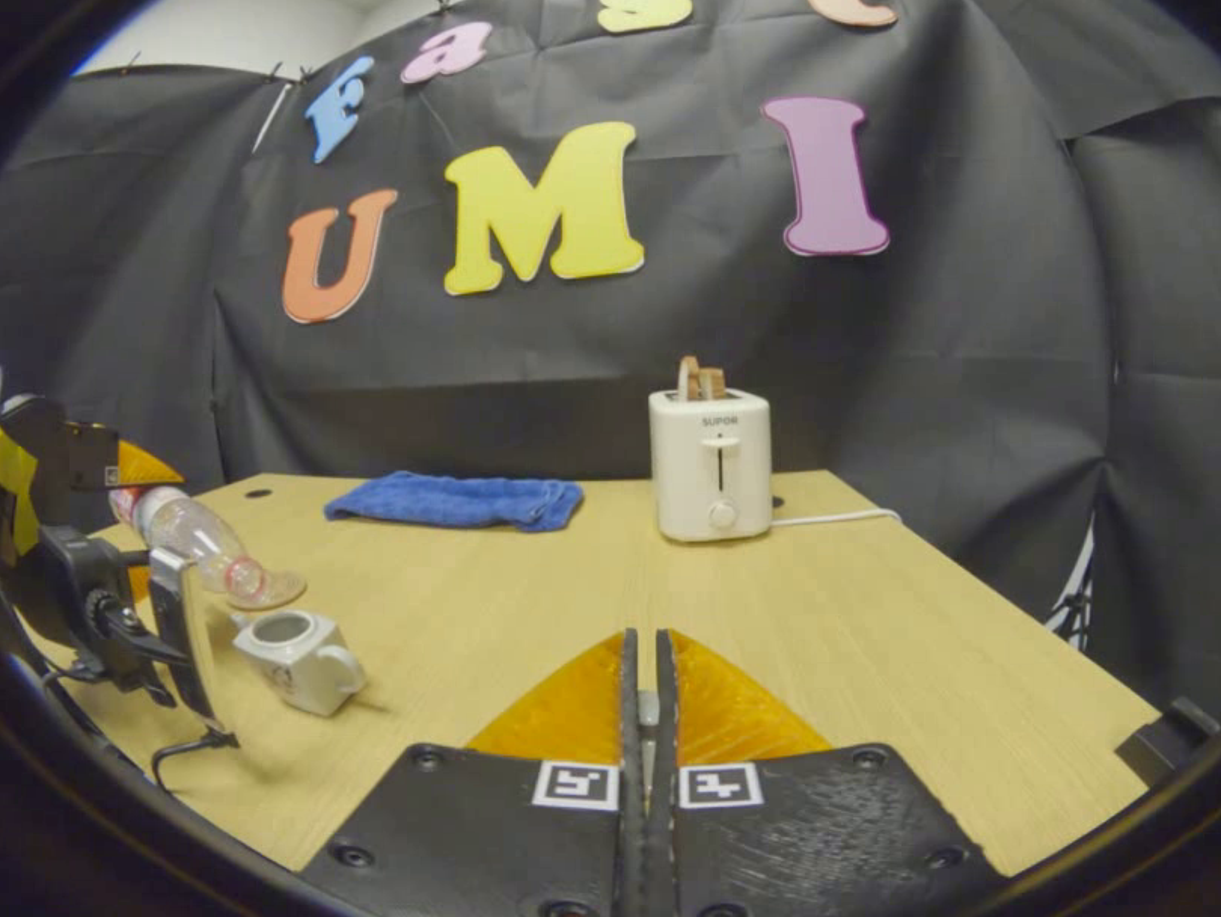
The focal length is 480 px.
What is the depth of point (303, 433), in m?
0.85
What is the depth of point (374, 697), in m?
0.22
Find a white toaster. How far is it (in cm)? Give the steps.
Location: (704, 430)
Opposite edges: (653, 466), (771, 463)
Size in pixels = √((771 − 653)² + (466 − 463)²) = 118 px
Physical size ≈ 12.6 cm
Distance = focal length × physical size / size in pixels = 480 × 12.6 / 118 = 51.3 cm
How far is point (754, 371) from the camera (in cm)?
71.1
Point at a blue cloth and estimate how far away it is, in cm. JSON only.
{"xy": [410, 498], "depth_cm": 62.4}
